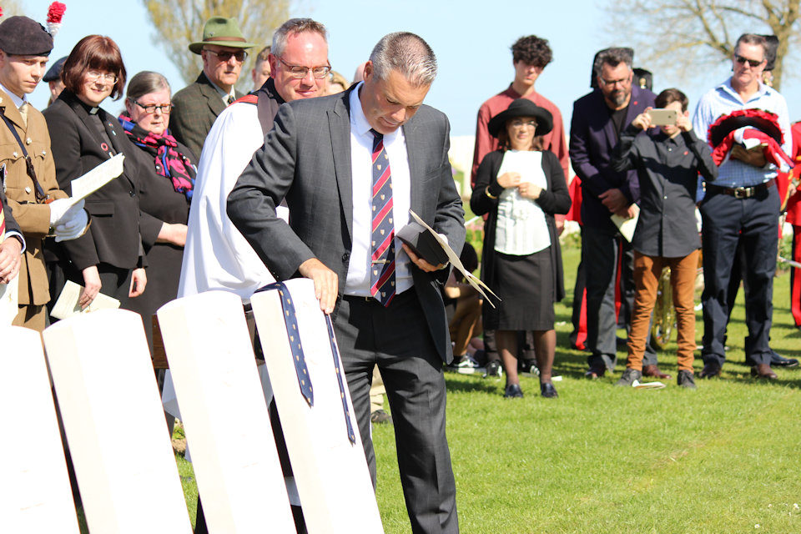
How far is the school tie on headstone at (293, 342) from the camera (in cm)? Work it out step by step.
Opposite edges: (263, 287), (313, 405)
Physical size ≈ 33.2 cm
Size in pixels = √((313 - 263)² + (405 - 287)²) = 128 px
Focal length ≈ 1900 px
Distance = focal length · physical size / size in pixels = 1900 · 33.2 / 128 = 492.8 cm
